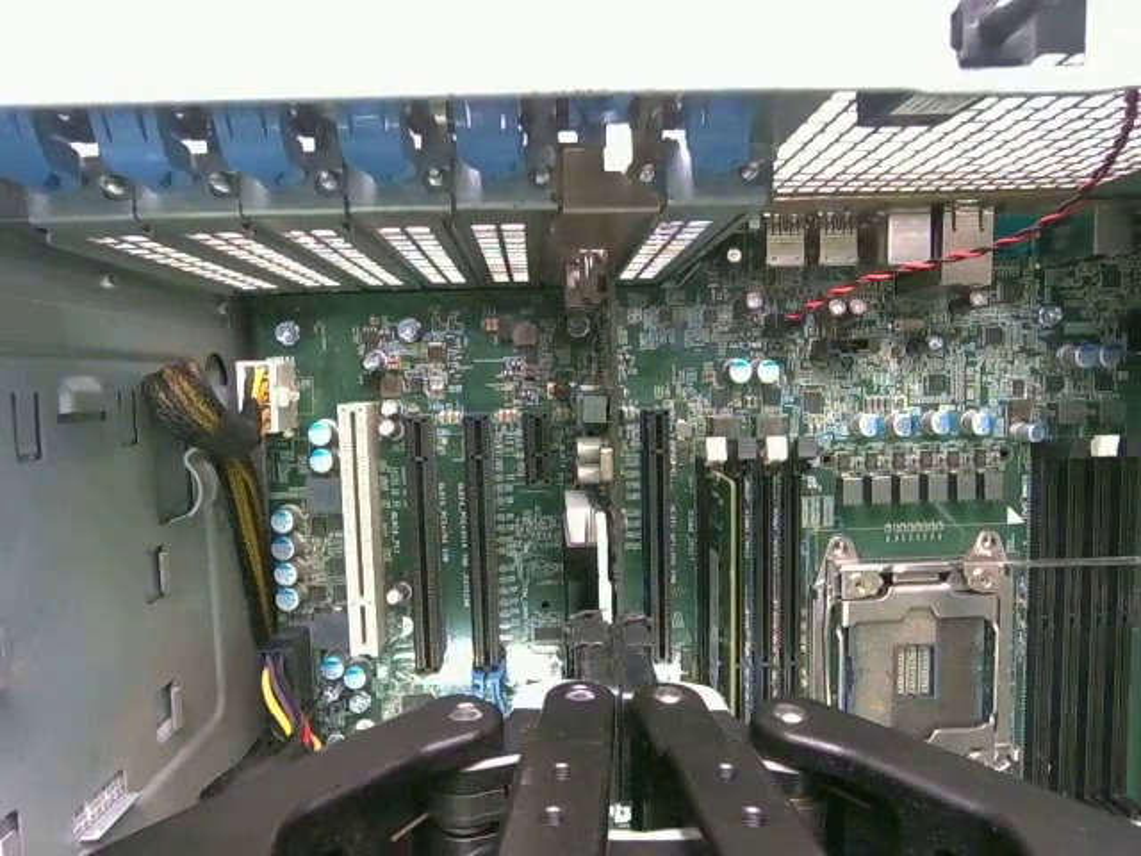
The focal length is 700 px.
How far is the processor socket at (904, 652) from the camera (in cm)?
26.6
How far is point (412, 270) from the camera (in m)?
0.204
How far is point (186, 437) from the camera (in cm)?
17.7
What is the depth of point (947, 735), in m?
0.258
